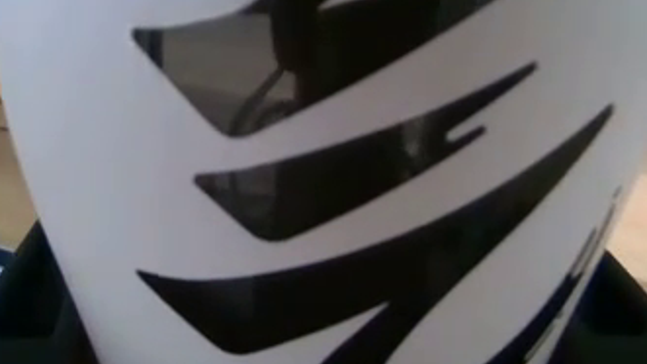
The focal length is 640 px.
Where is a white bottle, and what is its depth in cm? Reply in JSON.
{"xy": [333, 153], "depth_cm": 5.6}
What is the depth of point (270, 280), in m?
0.062
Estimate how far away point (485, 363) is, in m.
0.070
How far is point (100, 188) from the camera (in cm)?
6.3
